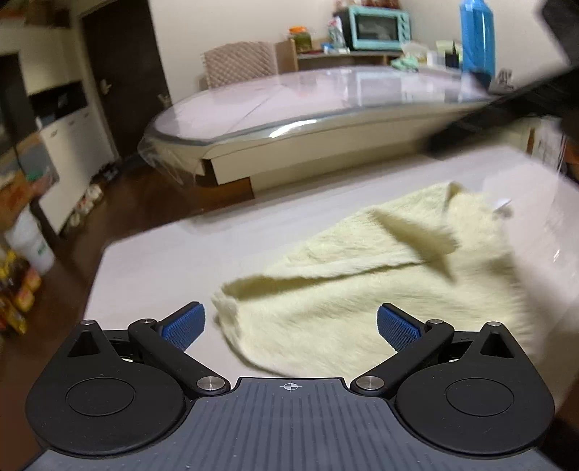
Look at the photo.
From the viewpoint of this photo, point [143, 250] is 31 centimetres away.
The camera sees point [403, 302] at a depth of 21 centimetres.
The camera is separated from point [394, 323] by 11 centimetres.
